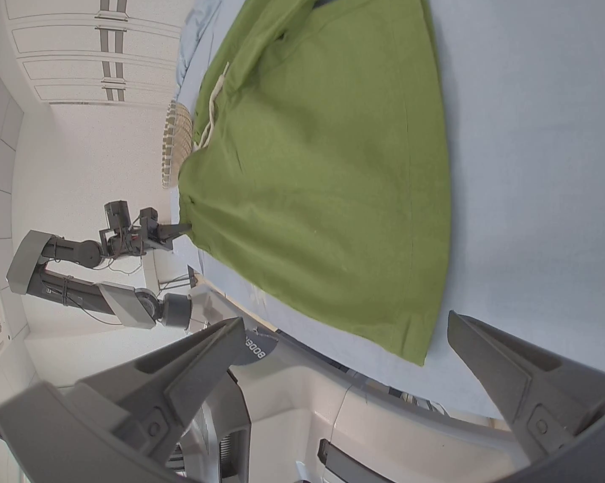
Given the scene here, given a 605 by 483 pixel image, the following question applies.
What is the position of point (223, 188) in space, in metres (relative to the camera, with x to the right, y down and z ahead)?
(-0.107, -0.068, 0.282)

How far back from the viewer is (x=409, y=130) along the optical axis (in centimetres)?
9.9

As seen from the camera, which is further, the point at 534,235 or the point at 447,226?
the point at 447,226

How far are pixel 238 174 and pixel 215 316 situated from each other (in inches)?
13.05

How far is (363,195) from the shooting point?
5.12 inches

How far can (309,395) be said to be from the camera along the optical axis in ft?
0.656

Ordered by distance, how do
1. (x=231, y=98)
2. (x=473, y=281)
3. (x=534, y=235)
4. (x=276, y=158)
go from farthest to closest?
1. (x=231, y=98)
2. (x=276, y=158)
3. (x=473, y=281)
4. (x=534, y=235)

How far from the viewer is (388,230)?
123 mm

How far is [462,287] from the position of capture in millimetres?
93

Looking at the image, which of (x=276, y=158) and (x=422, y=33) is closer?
(x=422, y=33)

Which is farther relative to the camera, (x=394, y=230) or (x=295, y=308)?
(x=295, y=308)

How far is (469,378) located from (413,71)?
0.181 meters

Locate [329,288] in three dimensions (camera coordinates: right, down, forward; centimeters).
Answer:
(2.0, 3.6, 16.6)

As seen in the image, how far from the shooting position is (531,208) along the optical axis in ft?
0.202

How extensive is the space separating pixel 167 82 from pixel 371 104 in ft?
7.688

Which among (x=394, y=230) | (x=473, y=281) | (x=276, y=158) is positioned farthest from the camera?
(x=276, y=158)

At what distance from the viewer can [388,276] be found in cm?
12.8

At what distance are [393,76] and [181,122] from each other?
55.4 cm

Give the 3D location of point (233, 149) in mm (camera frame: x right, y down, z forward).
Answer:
(-85, -107, 246)

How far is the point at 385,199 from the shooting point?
0.121 meters

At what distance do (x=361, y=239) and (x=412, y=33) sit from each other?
0.133m

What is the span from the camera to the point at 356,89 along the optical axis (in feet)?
0.383

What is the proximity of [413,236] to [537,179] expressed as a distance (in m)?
0.069
